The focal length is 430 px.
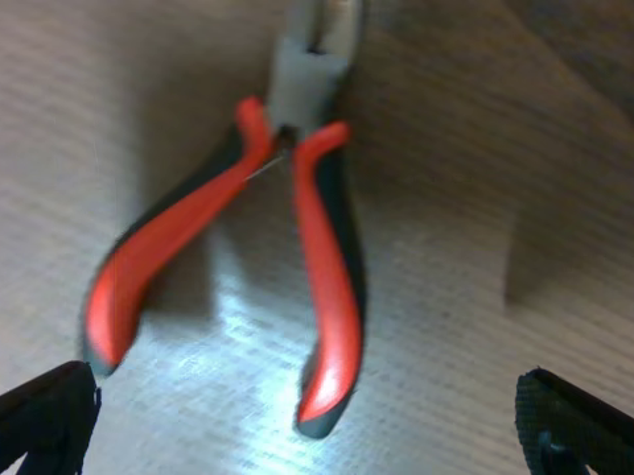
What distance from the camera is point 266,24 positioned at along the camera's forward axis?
95 mm

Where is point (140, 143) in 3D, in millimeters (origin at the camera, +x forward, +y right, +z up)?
(103, -43, 23)

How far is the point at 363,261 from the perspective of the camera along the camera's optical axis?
0.362ft

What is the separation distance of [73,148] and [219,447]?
9.5 centimetres

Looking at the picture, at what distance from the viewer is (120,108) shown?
0.101 metres

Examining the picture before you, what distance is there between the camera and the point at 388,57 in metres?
0.096

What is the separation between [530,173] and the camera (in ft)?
0.337

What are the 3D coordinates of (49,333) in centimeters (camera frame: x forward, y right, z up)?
(12.0, -7.6, -2.7)

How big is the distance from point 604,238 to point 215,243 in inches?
3.83

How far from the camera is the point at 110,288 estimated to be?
0.333 ft

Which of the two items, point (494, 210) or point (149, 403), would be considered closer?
point (494, 210)

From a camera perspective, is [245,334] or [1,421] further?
[245,334]

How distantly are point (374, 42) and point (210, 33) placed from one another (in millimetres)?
37

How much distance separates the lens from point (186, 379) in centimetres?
12.3

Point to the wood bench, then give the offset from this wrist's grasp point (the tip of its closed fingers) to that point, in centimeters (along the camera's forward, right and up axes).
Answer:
[569,198], offset (0.9, 6.4, 4.3)

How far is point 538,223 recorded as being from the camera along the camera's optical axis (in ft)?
0.349

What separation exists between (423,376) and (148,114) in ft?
0.327
